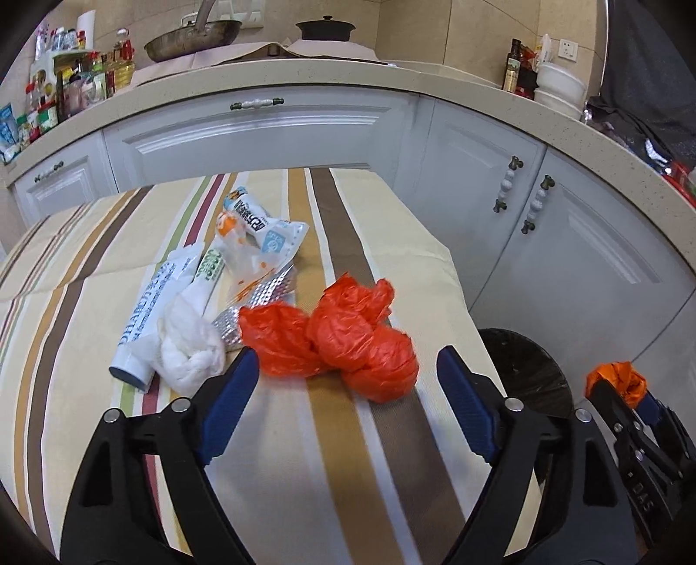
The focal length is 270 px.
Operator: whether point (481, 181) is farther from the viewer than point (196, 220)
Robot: yes
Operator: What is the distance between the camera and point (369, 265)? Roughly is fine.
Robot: 0.22 meters
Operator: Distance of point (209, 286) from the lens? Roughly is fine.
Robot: 0.18 meters
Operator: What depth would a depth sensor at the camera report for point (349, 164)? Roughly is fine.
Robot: 0.66 meters
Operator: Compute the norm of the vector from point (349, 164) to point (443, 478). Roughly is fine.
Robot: 0.70 meters
